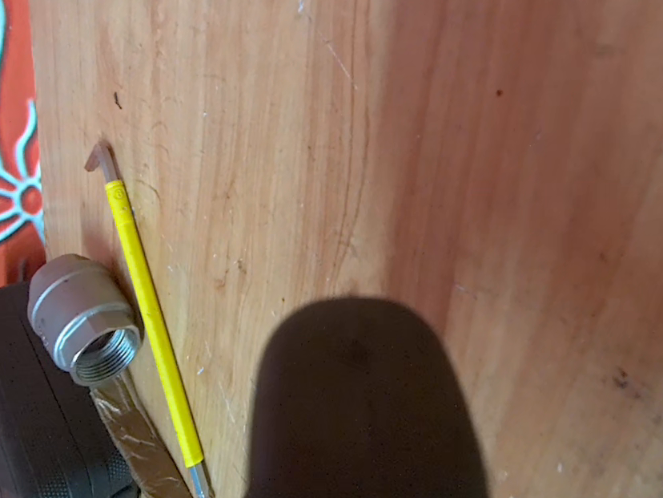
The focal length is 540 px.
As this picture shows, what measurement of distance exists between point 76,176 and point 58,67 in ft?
0.219

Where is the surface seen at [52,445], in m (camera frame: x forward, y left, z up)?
(0.345, 0.165, -0.105)

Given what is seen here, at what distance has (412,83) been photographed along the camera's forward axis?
0.430 feet

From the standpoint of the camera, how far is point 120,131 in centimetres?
28.7

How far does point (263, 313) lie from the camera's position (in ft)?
0.698

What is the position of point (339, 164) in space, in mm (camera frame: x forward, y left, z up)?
(160, -2, 24)

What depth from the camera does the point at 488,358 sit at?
0.444 feet

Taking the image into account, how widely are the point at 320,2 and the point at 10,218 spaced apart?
1.373 feet

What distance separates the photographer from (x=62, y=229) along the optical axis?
40.8 centimetres

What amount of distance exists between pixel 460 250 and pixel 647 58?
5.8 cm

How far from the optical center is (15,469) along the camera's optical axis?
13.32 inches

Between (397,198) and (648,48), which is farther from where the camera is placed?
(397,198)

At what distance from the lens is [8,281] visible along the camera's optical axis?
0.492 m

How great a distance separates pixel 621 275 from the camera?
105mm

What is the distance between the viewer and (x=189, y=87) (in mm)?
220

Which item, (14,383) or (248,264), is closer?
(248,264)

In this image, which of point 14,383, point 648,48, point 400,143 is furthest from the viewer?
point 14,383

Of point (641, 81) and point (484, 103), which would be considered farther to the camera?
point (484, 103)

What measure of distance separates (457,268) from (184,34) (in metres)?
0.148

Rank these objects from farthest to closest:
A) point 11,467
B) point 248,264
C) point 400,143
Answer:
1. point 11,467
2. point 248,264
3. point 400,143

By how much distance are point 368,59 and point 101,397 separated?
278 millimetres

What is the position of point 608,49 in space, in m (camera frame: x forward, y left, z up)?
(0.095, -0.052, 0.035)

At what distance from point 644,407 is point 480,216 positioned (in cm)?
4.8
